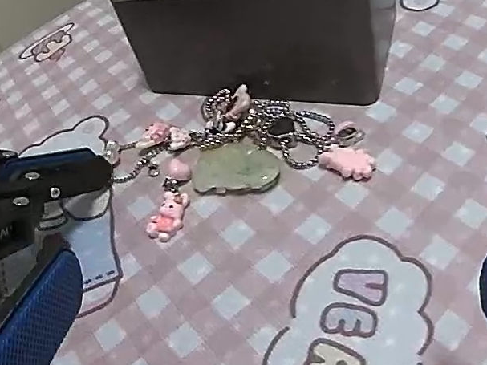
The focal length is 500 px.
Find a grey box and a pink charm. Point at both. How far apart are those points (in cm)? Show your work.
Grey box: at (295, 18), depth: about 23.2 cm
Pink charm: at (349, 163), depth: about 22.3 cm
Offset in the image plane: about 7.2 cm
Depth offset = 23.2 - 22.3 = 0.9 cm
Total distance = sqrt(offset in the image plane^2 + depth offset^2) = sqrt(7.2^2 + 0.9^2) = 7.3 cm
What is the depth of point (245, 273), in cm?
19.9
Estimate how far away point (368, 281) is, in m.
0.185
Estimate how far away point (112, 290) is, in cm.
20.2
